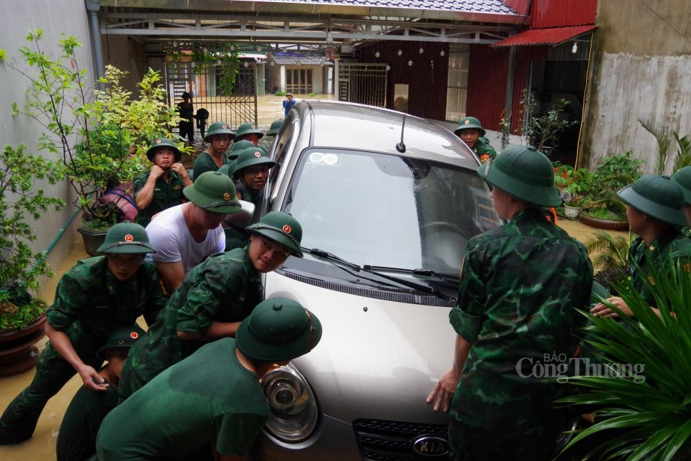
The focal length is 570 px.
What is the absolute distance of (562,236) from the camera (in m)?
2.31

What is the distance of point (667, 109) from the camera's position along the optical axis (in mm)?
9219

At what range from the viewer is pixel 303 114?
4727 mm

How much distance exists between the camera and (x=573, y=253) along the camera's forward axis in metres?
2.26

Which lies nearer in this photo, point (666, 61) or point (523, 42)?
point (666, 61)

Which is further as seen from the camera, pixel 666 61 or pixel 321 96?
pixel 321 96

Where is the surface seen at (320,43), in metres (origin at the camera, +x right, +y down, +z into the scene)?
(-0.71, -5.39, 16.55)

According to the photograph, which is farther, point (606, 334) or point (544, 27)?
point (544, 27)

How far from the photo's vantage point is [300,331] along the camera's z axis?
216 cm

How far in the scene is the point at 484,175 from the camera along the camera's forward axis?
2453 mm

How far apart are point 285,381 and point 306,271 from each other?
29.6 inches

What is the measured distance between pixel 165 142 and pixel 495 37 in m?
10.2

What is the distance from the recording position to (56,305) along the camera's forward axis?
9.79 feet

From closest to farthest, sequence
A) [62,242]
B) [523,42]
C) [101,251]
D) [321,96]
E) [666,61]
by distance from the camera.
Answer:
1. [101,251]
2. [62,242]
3. [666,61]
4. [523,42]
5. [321,96]

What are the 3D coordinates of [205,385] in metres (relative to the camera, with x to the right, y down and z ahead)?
(-0.50, 0.56, 2.07)

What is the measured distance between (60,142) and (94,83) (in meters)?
2.56

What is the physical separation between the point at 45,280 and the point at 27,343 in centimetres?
183

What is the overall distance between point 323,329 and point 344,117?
7.14 ft

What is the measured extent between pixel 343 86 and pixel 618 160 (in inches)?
495

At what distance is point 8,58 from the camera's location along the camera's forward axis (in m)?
5.55

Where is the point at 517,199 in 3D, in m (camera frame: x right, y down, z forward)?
(0.70, -0.13, 2.35)

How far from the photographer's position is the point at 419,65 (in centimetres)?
1766

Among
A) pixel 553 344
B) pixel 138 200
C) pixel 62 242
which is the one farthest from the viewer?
pixel 62 242
